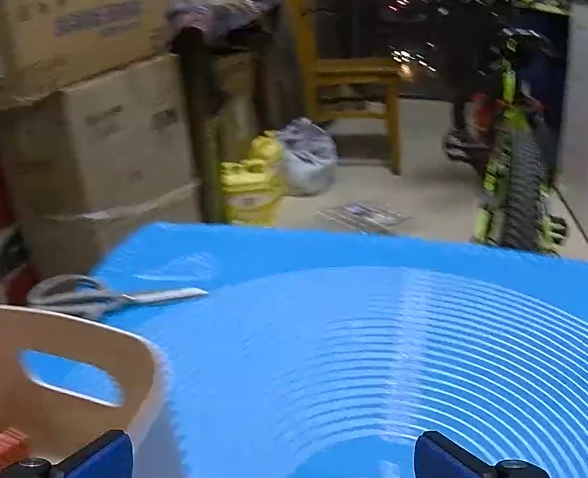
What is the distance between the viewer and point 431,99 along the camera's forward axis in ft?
9.770

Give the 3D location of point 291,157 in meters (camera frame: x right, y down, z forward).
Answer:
(-0.009, -0.293, 1.743)

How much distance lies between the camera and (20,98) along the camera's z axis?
2.346 feet

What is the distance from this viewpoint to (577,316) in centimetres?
39.7

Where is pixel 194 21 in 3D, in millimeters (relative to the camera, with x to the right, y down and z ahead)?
(-230, -529, 1075)

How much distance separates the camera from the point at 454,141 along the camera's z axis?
1.129 metres

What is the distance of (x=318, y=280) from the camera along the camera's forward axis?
475 millimetres

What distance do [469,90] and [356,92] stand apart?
67.4cm

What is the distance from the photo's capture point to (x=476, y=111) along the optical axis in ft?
5.420

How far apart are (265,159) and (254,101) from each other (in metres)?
0.238

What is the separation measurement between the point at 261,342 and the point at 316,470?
0.136 metres

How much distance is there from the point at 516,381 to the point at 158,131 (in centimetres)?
95.3

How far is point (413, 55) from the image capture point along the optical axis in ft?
9.443

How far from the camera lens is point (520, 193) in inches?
27.01

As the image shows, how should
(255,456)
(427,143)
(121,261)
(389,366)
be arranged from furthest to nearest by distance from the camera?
(427,143) → (121,261) → (389,366) → (255,456)

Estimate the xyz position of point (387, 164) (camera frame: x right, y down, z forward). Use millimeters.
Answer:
(394, -324, 2041)

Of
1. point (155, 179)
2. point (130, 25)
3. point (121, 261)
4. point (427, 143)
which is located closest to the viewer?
point (121, 261)

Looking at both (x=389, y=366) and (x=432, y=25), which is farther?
(x=432, y=25)

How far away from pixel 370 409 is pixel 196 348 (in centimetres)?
15.7

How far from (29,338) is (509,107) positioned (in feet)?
3.553

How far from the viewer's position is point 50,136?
0.836 metres

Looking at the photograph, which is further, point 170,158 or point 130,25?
point 170,158

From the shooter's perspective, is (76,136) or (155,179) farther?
(155,179)
